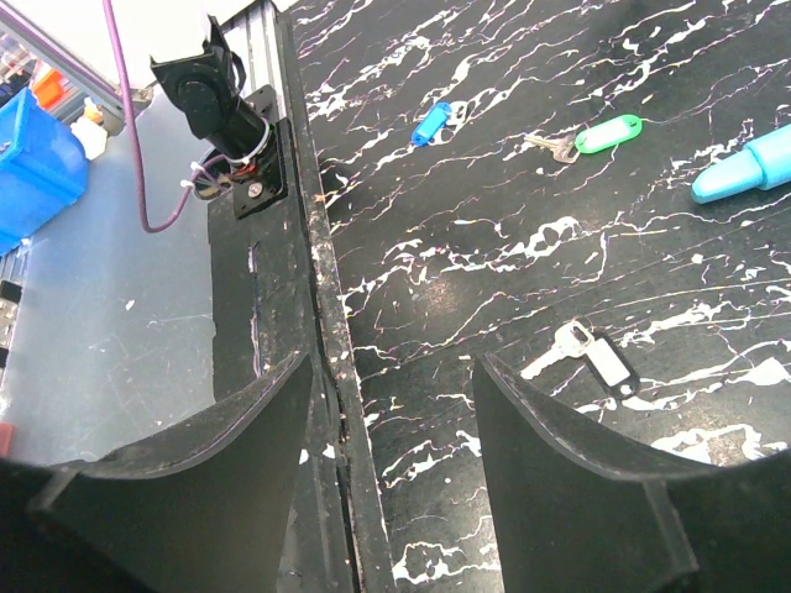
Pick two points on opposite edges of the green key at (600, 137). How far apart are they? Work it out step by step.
Physical size ≈ 5.0 cm
Opposite edges: (576, 147), (640, 122)
Apparent size = sqrt((640 - 576)^2 + (147 - 122)^2) = 69 px
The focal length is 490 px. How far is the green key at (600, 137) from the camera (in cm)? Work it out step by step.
Depth = focal length * physical size / apparent size = 490 * 5.0 / 69 = 35.5 cm
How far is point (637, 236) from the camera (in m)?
0.334
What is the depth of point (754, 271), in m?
0.292
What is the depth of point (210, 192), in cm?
59.3
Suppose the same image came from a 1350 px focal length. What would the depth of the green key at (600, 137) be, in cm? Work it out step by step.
Depth = focal length * physical size / apparent size = 1350 * 5.0 / 69 = 97.8 cm
